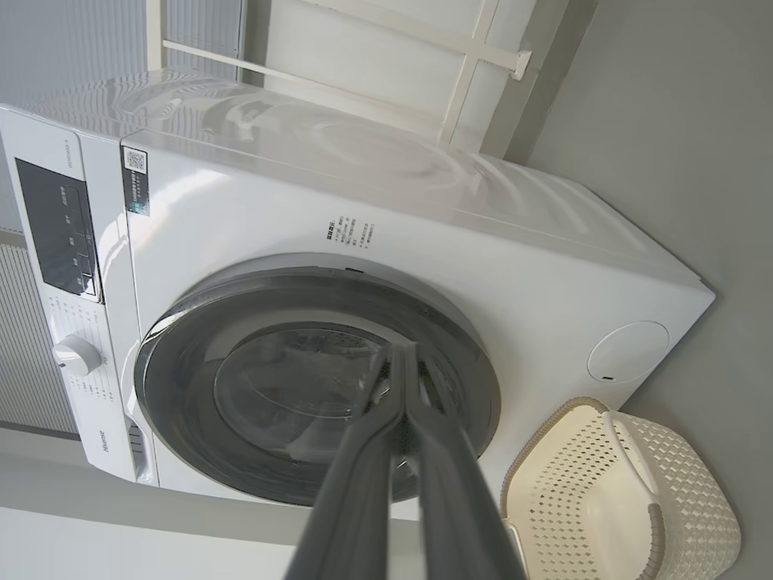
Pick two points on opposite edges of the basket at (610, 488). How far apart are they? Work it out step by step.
True size ≈ 27.1 cm
Opposite edges: (502, 488), (719, 488)
Size in pixels = 719 − 502 = 217 px
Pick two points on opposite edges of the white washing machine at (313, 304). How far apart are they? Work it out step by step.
True size ≈ 75.3 cm
Opposite edges: (30, 256), (655, 364)
Size in pixels = √((655 − 30)² + (364 − 256)²) = 634 px
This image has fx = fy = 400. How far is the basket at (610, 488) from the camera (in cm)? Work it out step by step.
Depth = focal length × true size / size in pixels = 400 × 27.1 / 217 = 50.0 cm
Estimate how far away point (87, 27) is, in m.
0.93
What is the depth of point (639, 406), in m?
0.55
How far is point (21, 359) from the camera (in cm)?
140.7
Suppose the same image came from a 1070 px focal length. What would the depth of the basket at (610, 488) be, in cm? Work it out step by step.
Depth = focal length × true size / size in pixels = 1070 × 27.1 / 217 = 133.6 cm
